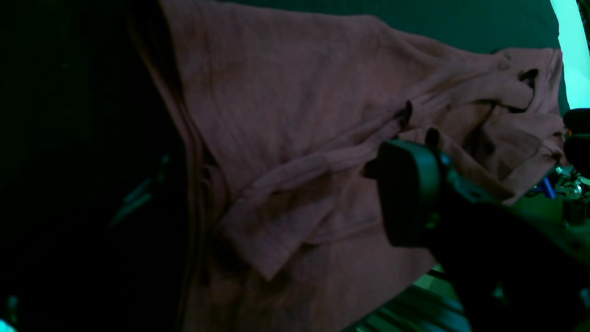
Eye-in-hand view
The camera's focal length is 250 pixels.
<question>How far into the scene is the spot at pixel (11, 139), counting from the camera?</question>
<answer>93 millimetres</answer>
